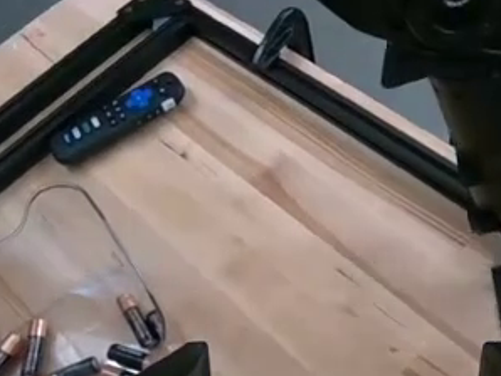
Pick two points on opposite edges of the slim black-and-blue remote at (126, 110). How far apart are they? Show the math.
Real span ≈ 14.2 cm
Endpoints: (52, 153), (180, 80)
Span in the image = sqrt((180 - 52)^2 + (153 - 80)^2) = 147 px
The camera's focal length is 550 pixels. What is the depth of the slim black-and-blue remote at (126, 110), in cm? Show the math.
Distance = focal length * real span / span in the image = 550 * 14.2 / 147 = 53.1 cm
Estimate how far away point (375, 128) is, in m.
0.486
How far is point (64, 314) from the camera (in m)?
0.461
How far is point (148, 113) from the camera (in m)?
0.524
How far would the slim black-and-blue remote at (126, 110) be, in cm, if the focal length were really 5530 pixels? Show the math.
Distance = focal length * real span / span in the image = 5530 * 14.2 / 147 = 534.2 cm
